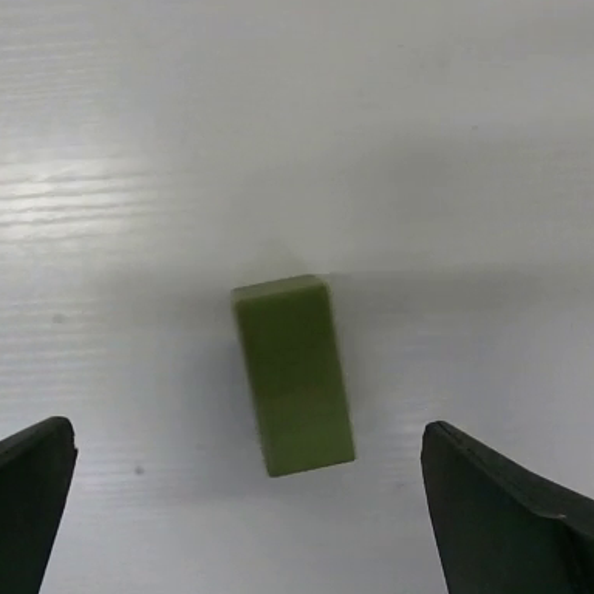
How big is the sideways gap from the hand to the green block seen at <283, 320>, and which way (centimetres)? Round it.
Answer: 1 cm right to line up with the green block seen at <283, 320>.
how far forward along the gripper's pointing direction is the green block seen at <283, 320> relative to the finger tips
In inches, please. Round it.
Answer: About 2 in, forward only.
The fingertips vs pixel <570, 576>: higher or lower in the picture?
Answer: The fingertips are higher in the picture.
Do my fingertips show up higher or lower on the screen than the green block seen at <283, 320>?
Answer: The fingertips are lower in the camera image.
